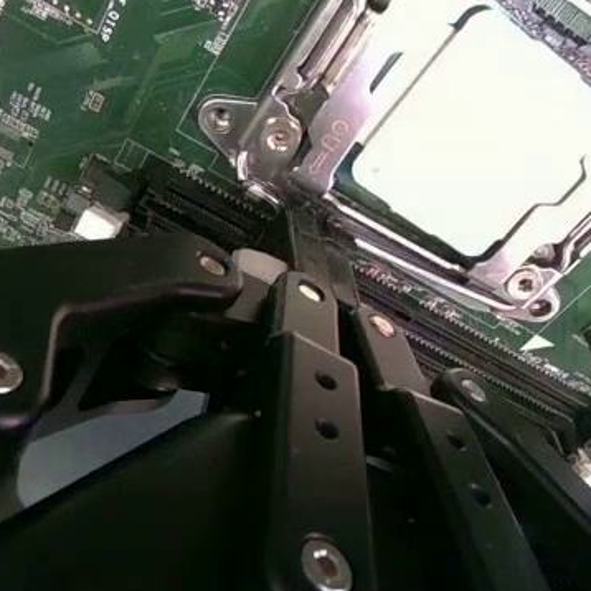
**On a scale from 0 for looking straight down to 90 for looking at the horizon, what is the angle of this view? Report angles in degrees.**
34

